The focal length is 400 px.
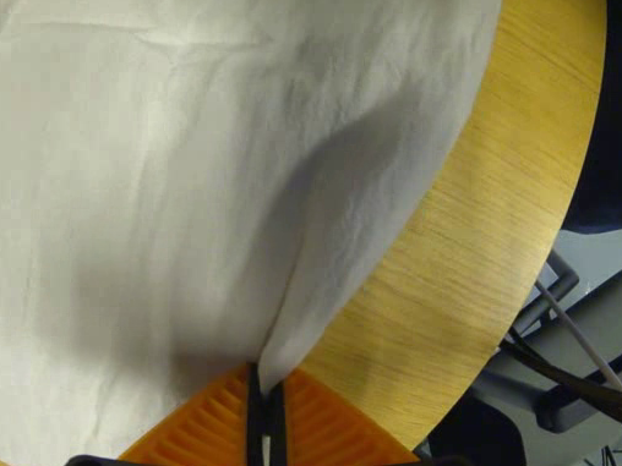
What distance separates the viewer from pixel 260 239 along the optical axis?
0.122m

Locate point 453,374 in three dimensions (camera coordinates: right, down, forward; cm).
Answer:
(5.5, 6.1, 13.4)

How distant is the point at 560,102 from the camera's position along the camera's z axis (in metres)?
0.121

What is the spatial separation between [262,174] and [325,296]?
0.158ft

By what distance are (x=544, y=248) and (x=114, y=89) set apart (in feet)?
0.540

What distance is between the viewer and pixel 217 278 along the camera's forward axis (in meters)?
0.122

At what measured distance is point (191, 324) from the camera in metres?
0.124

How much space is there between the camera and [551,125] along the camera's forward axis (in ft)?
0.400

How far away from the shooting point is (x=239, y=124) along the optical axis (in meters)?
0.113

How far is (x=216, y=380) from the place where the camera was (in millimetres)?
119

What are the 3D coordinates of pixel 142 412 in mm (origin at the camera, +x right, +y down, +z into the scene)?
(-63, 82, 128)

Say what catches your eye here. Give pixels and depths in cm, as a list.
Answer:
- yellow wood-grain table (511, 163): 12.3 cm

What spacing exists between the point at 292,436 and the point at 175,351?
55 mm

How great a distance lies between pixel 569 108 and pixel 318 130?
0.333 ft

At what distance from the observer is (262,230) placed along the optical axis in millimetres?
121
